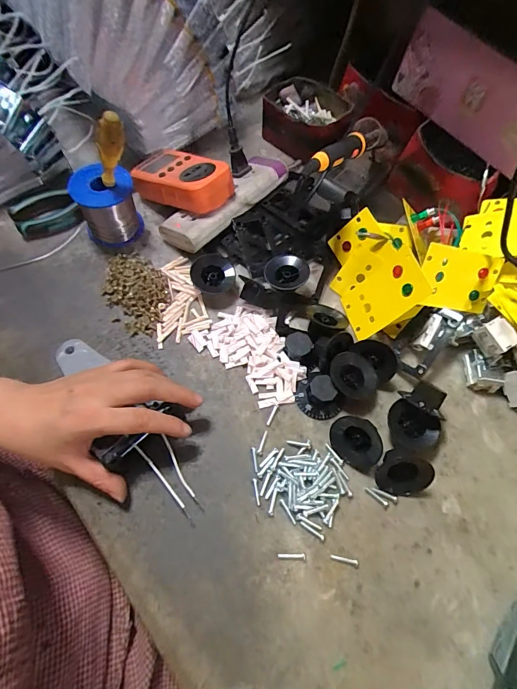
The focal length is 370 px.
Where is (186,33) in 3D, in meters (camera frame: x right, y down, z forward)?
(-0.078, -0.342, 0.408)

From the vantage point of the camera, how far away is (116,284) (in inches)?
16.00

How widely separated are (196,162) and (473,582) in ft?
1.620

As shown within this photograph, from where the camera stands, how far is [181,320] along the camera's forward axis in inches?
15.70

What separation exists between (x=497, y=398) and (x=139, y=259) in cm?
41.6

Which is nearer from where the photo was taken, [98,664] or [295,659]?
[295,659]

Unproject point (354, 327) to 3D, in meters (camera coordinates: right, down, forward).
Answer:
(0.105, -0.018, 0.411)

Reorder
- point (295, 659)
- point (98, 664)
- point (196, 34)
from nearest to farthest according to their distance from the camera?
point (295, 659) < point (98, 664) < point (196, 34)

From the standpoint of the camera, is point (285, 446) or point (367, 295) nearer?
point (285, 446)

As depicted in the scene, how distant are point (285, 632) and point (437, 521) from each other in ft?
0.518

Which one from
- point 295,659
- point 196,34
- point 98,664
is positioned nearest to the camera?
point 295,659

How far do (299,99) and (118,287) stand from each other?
0.372 meters

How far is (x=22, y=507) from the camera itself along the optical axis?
389 mm

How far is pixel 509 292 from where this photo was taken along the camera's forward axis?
384 mm

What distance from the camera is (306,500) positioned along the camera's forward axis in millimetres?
322

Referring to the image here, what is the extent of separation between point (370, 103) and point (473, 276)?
0.855ft

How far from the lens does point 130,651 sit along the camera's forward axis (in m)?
0.382

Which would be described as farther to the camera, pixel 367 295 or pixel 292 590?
pixel 367 295

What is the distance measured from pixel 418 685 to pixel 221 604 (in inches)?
6.14

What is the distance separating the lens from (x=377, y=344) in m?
0.362

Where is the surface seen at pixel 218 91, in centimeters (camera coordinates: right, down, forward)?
(-5.1, -32.6, 47.8)

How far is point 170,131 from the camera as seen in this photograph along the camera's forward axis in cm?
47.3

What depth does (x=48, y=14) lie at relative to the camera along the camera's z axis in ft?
1.257
